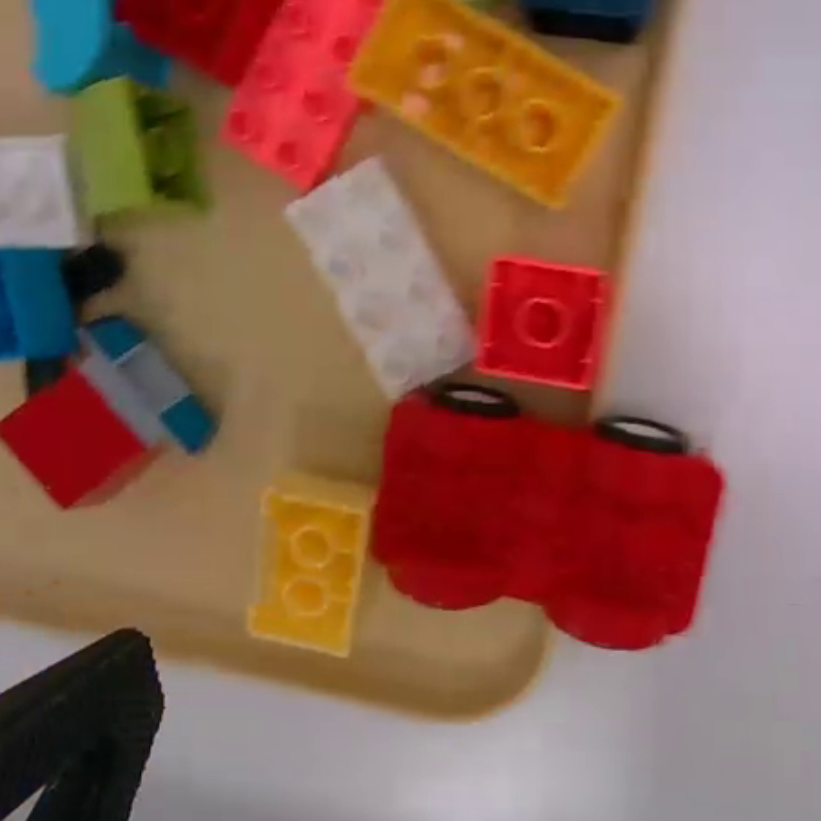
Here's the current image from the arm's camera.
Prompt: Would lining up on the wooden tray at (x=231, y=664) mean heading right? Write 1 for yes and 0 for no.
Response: 0

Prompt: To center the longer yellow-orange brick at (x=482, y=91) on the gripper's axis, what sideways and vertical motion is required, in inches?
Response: left 0.2 inches, then up 2.6 inches

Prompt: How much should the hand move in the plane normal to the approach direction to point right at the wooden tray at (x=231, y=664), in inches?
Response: left 3.6 inches, then down 4.3 inches

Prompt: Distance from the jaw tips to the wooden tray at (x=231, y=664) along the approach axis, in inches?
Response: 4.2 inches

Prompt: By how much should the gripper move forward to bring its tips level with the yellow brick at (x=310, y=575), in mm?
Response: 99 millimetres

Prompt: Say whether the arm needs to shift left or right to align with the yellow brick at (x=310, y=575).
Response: left

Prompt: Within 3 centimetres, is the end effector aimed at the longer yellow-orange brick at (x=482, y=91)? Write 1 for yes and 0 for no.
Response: 0

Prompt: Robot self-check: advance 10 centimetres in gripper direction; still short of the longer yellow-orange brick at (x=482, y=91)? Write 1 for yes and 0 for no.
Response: 1

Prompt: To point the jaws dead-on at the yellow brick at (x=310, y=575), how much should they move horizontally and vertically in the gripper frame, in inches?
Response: left 2.2 inches, then down 2.6 inches

